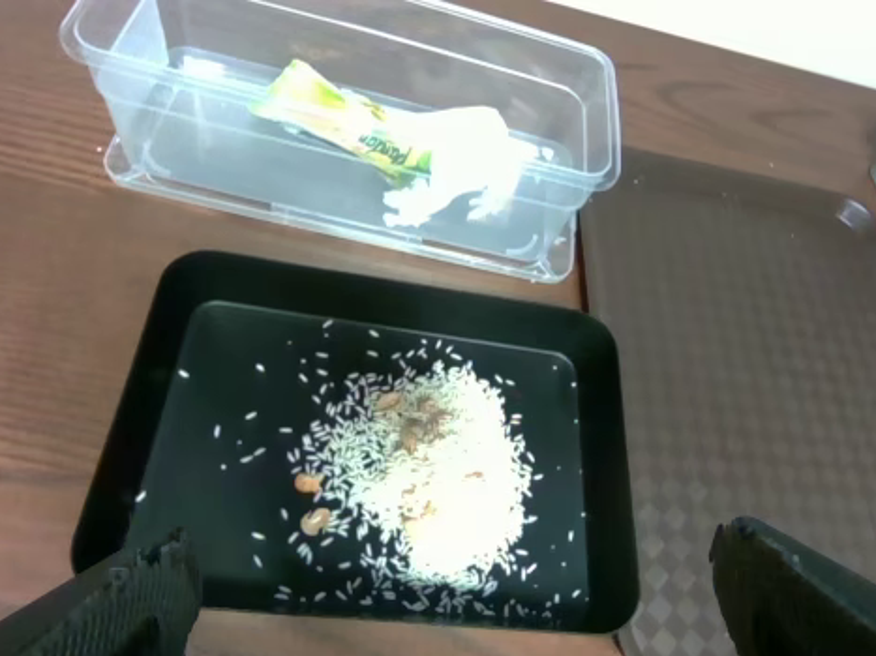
the black tray at pixel (244, 310) z distance from camera - 37.3cm.
the black tray at pixel (244, 310) lateral position vs fingertips - Left 12.7cm.
